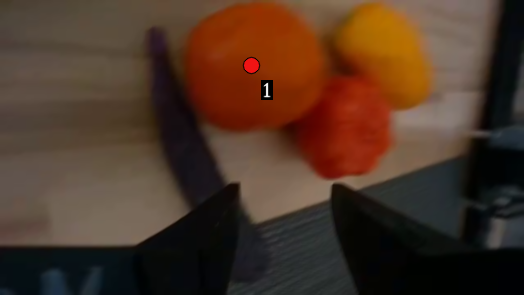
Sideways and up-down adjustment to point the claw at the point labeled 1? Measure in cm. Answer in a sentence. In its own frame, the gripper should go toward the point labeled 1 by 1.5 cm to the left and 5.0 cm up.
